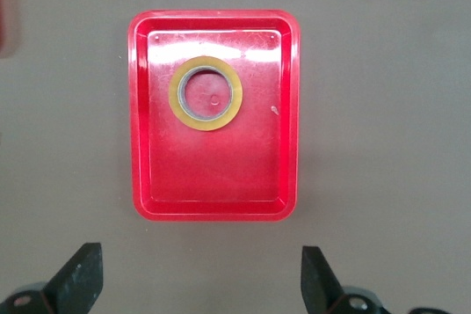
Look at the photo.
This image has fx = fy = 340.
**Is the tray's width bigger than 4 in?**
Yes.

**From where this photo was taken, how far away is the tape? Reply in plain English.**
The scene depth at the tape is 22.0 in.

